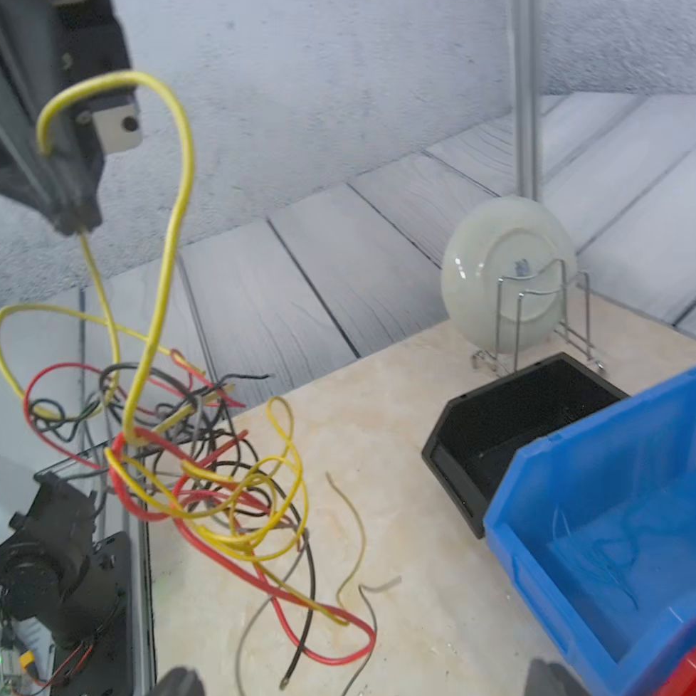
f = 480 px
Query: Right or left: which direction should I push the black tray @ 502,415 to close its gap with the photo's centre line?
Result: left
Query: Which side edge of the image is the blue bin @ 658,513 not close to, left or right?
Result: left
